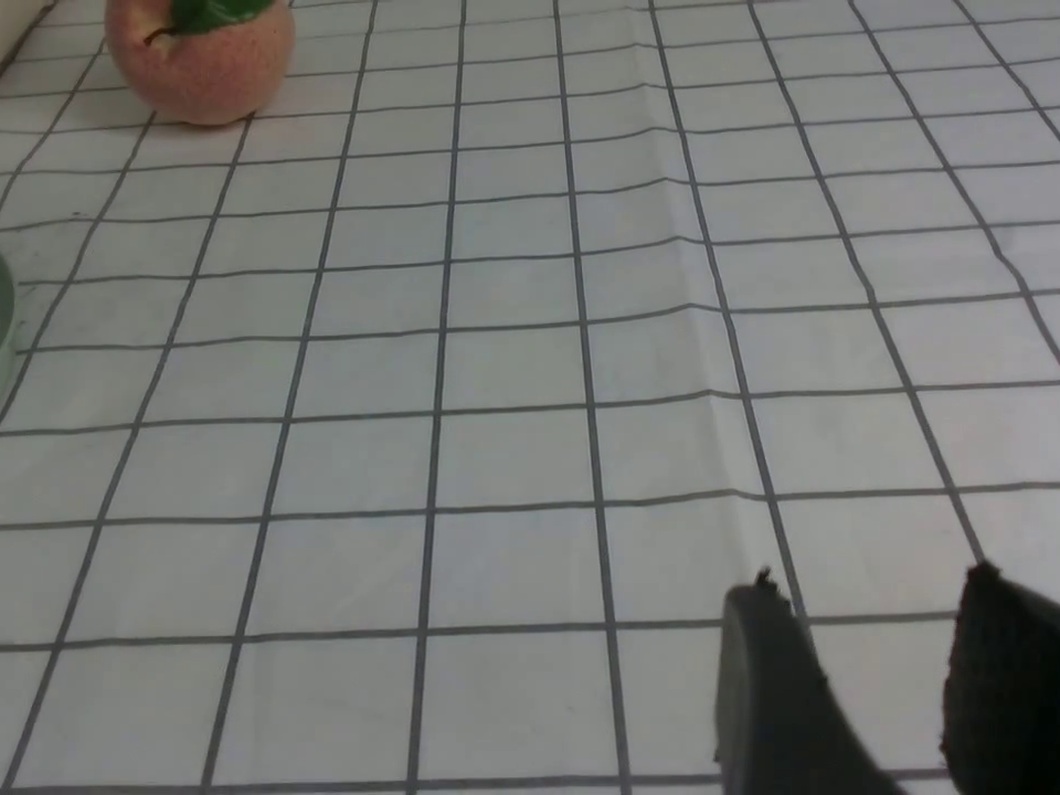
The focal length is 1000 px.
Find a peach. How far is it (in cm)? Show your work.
Pixel: (208, 75)
Opposite edges: (115, 62), (287, 62)
Size in pixels = 287 − 115 = 172 px
Physical size ≈ 7.1 cm
Depth = focal length × physical size / size in pixels = 1000 × 7.1 / 172 = 41.3 cm
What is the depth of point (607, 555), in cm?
26.7
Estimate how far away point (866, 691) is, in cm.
23.3
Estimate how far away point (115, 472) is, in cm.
30.7
